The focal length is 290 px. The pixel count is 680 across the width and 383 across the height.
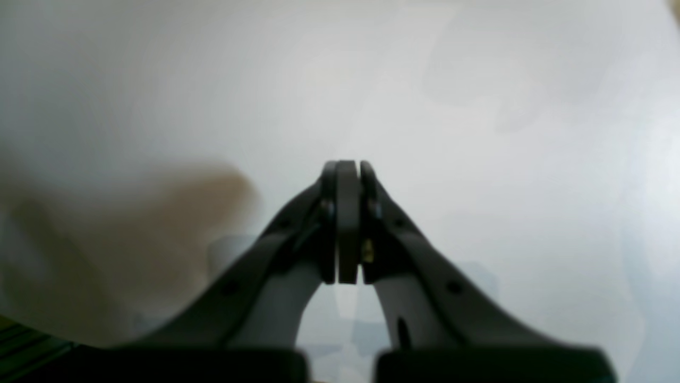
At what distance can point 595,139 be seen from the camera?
0.539 ft

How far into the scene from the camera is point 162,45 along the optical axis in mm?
207

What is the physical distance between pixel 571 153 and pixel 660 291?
0.305 ft

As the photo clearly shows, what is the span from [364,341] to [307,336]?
40 mm

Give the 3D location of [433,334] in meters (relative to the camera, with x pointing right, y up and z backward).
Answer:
(0.019, -0.030, -0.061)

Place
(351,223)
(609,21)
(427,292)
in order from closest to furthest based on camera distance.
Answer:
(427,292) < (351,223) < (609,21)

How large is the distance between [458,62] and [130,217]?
25.6 cm

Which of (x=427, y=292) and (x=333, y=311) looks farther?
(x=333, y=311)

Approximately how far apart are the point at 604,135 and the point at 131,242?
325 millimetres

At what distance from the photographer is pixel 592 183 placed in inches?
6.52

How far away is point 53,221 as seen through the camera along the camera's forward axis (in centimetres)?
22.8

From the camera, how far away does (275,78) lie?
19.6 centimetres

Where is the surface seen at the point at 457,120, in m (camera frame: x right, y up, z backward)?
(0.069, 0.046, -0.178)

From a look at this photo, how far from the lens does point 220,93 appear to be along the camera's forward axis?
0.203m

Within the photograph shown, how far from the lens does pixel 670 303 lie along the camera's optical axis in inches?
6.34

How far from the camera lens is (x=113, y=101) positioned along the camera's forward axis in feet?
0.707

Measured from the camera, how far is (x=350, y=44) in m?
0.187

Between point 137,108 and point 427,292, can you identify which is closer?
point 427,292

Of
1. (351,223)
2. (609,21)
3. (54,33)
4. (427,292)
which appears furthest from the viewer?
(54,33)

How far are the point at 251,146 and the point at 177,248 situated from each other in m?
0.095

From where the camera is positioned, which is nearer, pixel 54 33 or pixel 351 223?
pixel 351 223

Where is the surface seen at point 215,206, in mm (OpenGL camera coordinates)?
(-94, -9, -208)

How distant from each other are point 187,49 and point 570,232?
27.8 centimetres
